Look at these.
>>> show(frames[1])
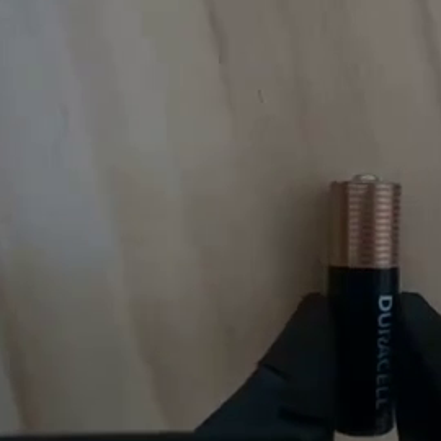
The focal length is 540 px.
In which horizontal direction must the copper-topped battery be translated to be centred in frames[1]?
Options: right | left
left
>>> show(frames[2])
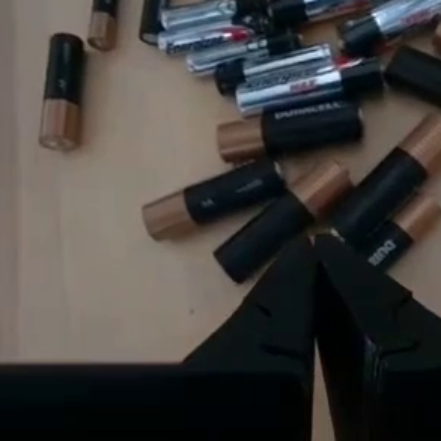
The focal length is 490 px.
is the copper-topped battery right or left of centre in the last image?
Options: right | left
left
